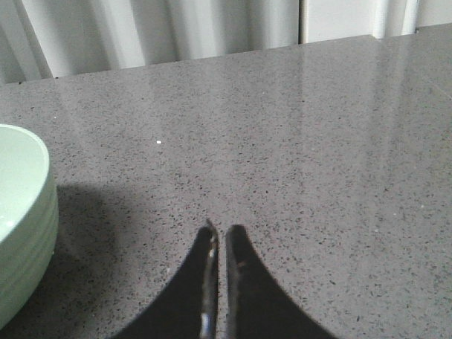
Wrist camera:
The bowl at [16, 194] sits 258 millimetres from the gripper's fingertips.
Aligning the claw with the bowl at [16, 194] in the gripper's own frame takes 168 millimetres left and 71 millimetres down.
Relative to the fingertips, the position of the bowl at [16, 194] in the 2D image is higher.
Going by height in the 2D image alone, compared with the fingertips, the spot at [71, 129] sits higher.
